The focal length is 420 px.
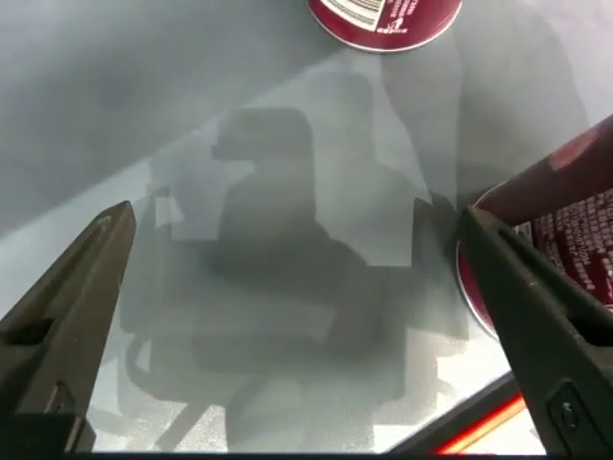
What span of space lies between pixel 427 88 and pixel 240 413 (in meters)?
0.15

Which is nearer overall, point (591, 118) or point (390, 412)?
point (390, 412)

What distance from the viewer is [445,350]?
0.15 meters

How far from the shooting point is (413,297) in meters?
0.16

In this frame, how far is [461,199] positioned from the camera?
17.0 cm

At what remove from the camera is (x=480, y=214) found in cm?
12.7

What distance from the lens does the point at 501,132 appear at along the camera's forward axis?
17.7cm

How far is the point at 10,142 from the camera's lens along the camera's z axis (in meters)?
0.17

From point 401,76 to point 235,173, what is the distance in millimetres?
82

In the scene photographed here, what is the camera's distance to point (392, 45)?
179mm

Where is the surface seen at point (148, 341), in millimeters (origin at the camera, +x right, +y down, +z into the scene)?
(-59, 42, 151)

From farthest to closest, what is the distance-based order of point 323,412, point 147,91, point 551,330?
point 147,91 > point 323,412 > point 551,330

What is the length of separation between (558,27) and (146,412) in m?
0.23

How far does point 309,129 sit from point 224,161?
0.124ft

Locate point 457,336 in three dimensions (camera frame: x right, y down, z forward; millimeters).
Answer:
(54, 39, 156)

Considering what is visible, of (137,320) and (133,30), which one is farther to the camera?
(133,30)

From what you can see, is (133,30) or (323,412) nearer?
(323,412)

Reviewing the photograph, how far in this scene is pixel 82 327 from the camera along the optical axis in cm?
8.4

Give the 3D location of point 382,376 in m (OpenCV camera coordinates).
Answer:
(0.027, 0.052, 0.151)

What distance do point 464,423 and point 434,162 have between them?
97 millimetres

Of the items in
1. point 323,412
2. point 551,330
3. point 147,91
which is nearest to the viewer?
point 551,330

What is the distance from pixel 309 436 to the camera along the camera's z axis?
14.5 cm

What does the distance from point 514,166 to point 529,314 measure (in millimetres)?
91
